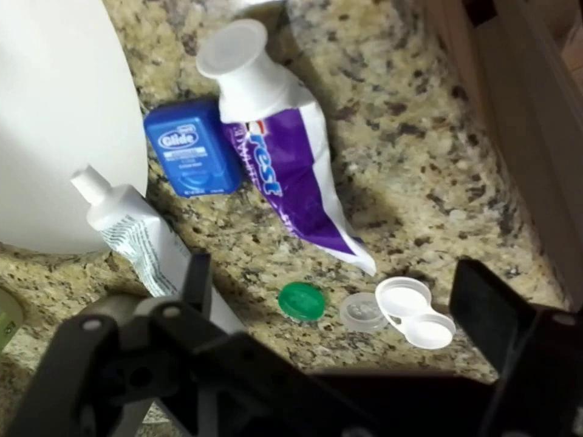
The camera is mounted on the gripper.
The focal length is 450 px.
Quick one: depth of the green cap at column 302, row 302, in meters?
0.31 metres.
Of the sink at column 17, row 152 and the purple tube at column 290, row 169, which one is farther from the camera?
The sink.
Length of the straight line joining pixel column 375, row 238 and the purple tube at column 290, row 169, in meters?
0.07 metres.
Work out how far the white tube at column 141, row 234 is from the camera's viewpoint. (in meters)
0.27 metres.
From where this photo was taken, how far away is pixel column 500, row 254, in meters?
0.25 metres.
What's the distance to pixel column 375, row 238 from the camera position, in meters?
0.26 metres.
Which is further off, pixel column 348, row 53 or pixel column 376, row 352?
Pixel column 376, row 352.
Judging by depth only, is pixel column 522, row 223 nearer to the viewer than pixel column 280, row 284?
Yep.
